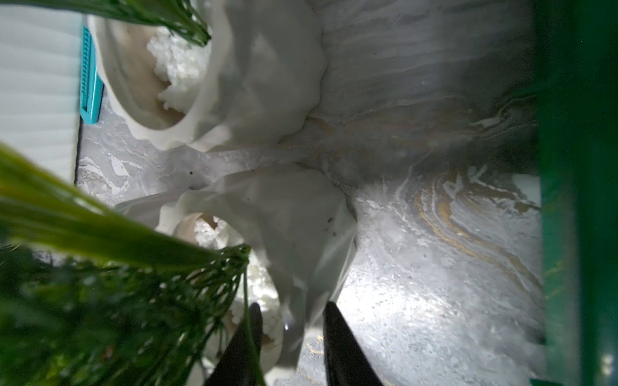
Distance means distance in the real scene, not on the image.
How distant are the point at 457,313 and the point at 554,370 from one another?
42 millimetres

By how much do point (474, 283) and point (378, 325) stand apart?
0.206 feet

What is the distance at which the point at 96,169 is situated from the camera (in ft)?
0.895

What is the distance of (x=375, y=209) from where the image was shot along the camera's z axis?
0.138 m

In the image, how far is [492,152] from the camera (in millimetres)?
110

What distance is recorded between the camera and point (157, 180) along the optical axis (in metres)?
0.222

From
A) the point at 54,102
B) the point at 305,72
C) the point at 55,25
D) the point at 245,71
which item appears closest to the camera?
the point at 245,71

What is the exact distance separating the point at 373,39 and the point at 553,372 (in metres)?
0.177

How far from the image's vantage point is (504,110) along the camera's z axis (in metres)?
0.105

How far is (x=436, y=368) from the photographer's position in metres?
0.144

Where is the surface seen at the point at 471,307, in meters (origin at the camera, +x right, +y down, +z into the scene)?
(0.087, 0.057, 0.128)

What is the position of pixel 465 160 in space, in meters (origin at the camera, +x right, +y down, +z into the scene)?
(0.076, -0.015, 0.115)

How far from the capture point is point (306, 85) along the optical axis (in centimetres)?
11.4

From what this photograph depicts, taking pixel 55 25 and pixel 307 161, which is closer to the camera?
pixel 307 161

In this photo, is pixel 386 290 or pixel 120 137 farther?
pixel 120 137

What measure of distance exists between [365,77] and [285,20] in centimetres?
5.3

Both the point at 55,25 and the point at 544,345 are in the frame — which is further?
the point at 55,25

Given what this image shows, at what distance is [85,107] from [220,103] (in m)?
0.287

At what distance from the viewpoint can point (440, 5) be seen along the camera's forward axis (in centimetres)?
10.6

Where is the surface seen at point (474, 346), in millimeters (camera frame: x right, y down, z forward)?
(90, 79, 132)

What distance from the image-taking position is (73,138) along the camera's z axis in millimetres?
269

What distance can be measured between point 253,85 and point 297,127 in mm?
55

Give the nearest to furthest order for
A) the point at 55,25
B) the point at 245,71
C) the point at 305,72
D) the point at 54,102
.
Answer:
the point at 245,71
the point at 305,72
the point at 55,25
the point at 54,102
